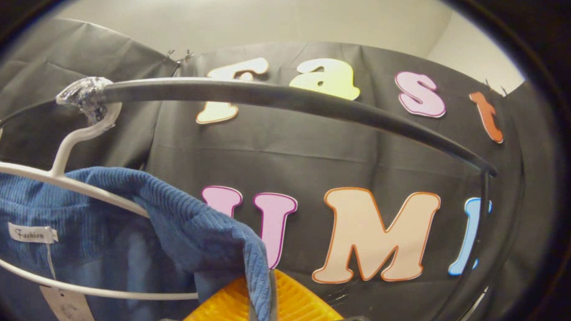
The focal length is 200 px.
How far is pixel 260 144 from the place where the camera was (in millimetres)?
576

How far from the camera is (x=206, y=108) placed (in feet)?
2.253

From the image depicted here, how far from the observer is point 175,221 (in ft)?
0.319

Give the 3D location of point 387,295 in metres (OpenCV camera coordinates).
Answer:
(0.323, 0.418, 0.389)

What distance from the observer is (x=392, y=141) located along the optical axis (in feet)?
1.704

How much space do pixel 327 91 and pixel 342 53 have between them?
285mm

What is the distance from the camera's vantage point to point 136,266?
91 mm

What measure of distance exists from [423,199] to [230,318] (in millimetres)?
558

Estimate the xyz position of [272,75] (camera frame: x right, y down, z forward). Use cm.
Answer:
(-3.9, -38.0, 70.6)

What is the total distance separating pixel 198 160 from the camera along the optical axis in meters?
0.598

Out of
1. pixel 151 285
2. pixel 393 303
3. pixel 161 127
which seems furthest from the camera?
pixel 161 127

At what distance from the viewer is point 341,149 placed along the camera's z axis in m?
0.529

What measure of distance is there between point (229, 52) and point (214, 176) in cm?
76.1

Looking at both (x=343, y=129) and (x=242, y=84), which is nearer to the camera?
(x=242, y=84)

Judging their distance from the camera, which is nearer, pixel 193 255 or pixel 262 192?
pixel 193 255

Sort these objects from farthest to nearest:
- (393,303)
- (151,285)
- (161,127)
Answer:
(161,127), (393,303), (151,285)

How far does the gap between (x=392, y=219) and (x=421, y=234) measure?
0.387 feet

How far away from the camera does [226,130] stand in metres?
0.621

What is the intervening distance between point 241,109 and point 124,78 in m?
0.566

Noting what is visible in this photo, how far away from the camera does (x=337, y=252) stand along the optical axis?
1.460 ft

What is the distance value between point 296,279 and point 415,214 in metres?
0.385

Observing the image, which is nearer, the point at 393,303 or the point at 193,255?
the point at 193,255

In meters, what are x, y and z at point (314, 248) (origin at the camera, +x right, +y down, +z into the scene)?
(0.080, 0.252, 0.460)
